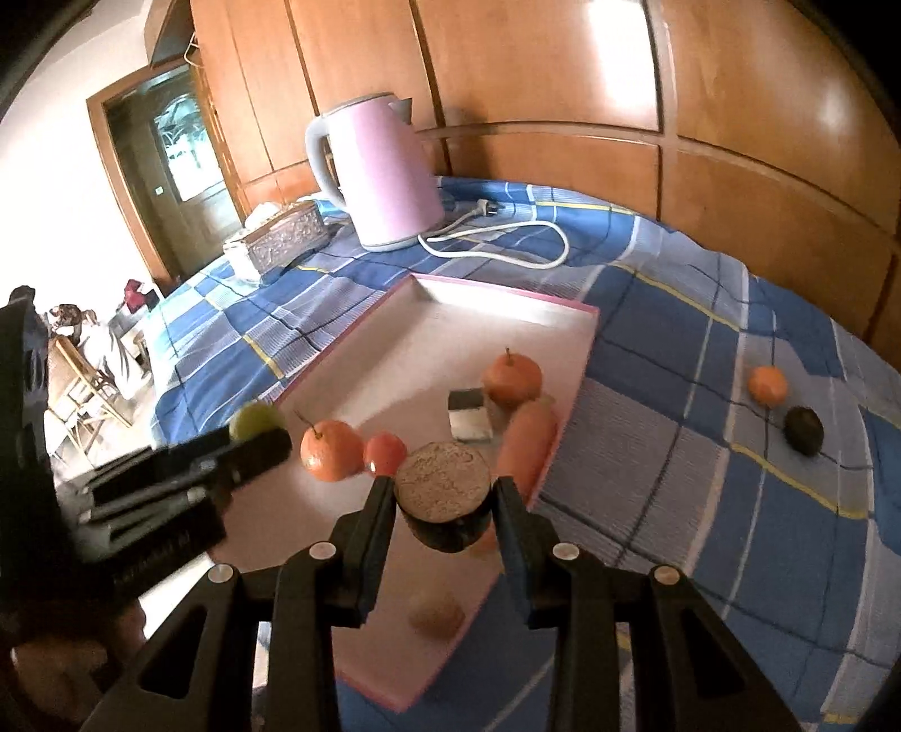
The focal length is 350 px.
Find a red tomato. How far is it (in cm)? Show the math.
Position in the image: (386, 454)
Edges: (371, 472), (395, 435)
Span in the image = √((395 − 371)² + (472 − 435)²) = 44 px
Real span ≈ 2.6 cm
Depth = focal length × real span ÷ span in the image = 350 × 2.6 ÷ 44 = 20.7 cm
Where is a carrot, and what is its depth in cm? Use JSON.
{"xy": [527, 445], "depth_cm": 18.2}
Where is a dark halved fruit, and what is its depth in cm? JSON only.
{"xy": [442, 476], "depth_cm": 11.4}
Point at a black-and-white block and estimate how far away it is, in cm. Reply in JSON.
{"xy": [469, 414], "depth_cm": 20.2}
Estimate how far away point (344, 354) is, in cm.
28.0
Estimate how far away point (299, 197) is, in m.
0.902
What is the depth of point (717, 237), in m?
0.320
